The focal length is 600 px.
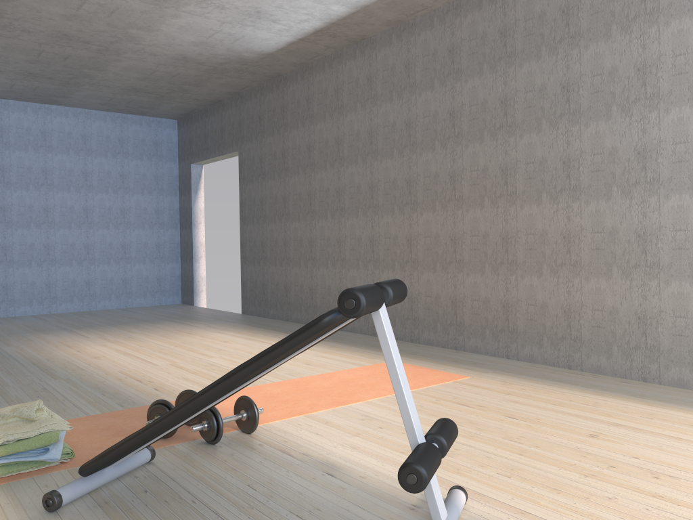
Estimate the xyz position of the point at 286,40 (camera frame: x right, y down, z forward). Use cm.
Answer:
(-56, -204, 558)

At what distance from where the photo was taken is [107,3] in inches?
184

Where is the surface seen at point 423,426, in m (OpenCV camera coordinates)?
(0.37, 0.79, 2.84)

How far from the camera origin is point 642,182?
11.9ft

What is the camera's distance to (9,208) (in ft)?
25.1

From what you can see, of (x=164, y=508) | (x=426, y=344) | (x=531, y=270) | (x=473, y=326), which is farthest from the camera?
(x=426, y=344)

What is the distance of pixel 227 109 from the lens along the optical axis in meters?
7.75

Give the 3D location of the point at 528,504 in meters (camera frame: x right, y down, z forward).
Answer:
(0.60, 0.80, 1.98)

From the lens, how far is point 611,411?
303 centimetres

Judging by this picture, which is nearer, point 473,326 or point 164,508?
point 164,508

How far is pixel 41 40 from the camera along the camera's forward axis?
5.48 metres

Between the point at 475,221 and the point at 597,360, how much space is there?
1364 millimetres

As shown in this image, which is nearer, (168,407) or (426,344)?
(168,407)

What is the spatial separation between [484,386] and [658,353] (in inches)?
41.2

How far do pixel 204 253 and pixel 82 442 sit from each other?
6.29 metres

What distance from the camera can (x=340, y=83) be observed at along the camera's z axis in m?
5.90

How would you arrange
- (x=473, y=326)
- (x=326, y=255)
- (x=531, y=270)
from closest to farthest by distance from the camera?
(x=531, y=270), (x=473, y=326), (x=326, y=255)

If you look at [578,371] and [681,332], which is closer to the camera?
[681,332]

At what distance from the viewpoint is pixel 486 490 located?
6.86 ft

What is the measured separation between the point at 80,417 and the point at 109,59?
168 inches

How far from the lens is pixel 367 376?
390 cm

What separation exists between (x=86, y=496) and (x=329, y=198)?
4.31m

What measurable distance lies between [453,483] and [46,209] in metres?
7.37
